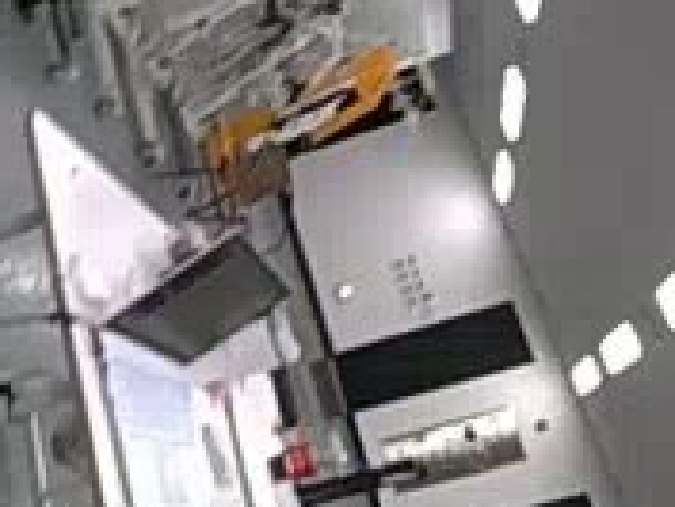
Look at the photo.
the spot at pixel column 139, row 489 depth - 103.3 cm
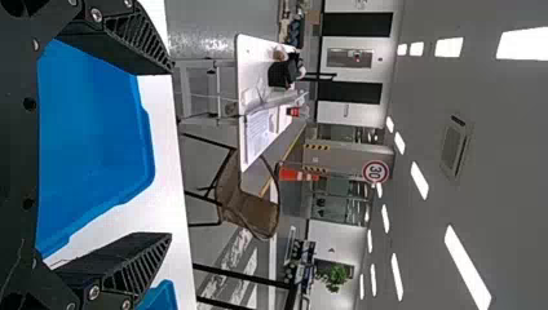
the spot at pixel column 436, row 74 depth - 507.2 cm
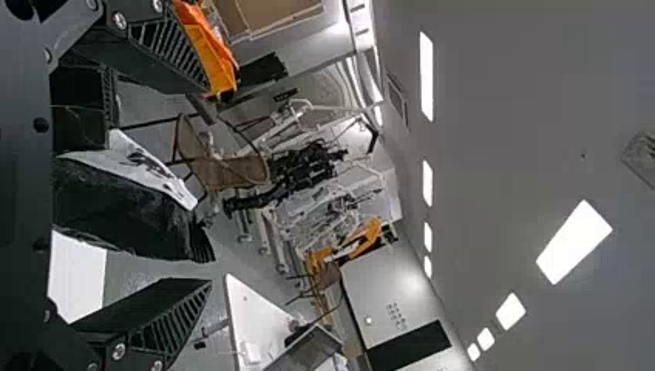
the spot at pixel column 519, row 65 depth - 256.8 cm
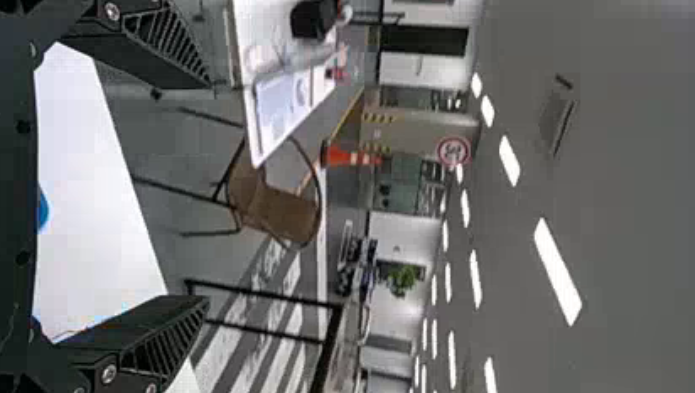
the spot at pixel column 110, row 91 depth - 144.7 cm
